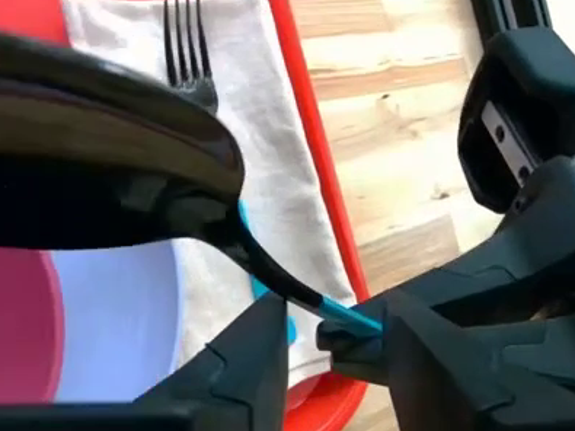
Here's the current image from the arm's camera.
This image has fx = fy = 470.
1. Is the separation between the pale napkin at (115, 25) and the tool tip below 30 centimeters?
yes
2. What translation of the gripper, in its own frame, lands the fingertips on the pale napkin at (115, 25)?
left: 10.6 centimeters, up: 7.3 centimeters and forward: 16.8 centimeters
